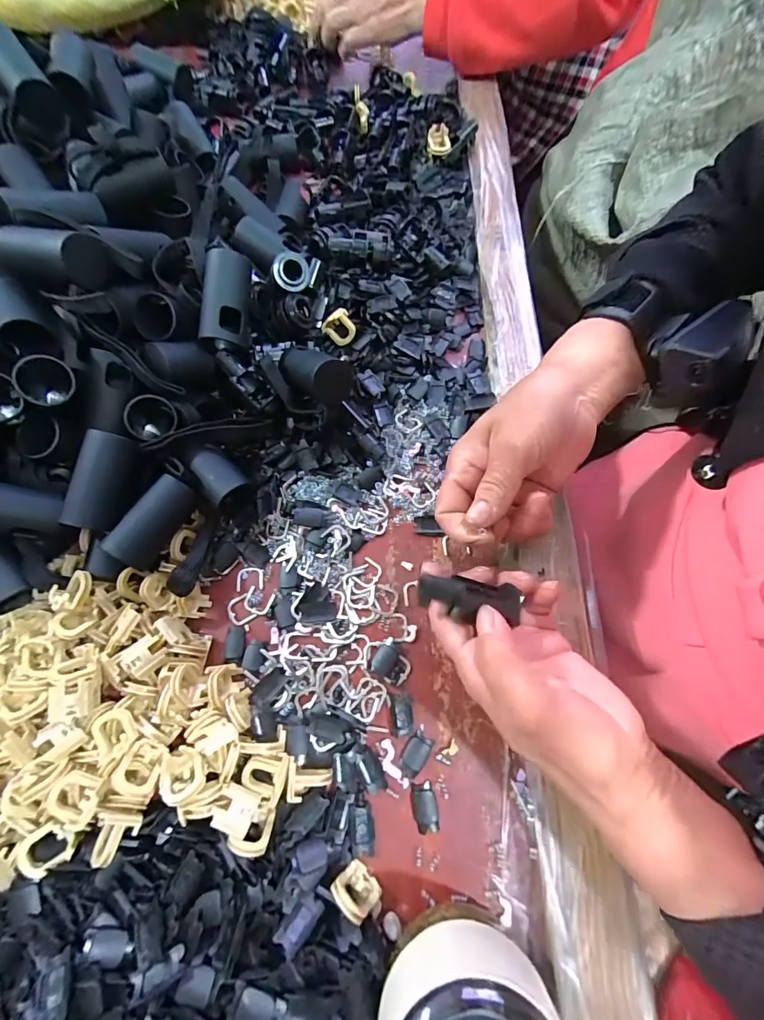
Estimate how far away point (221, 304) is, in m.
0.28
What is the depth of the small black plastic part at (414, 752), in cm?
24.7
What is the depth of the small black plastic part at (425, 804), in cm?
23.7
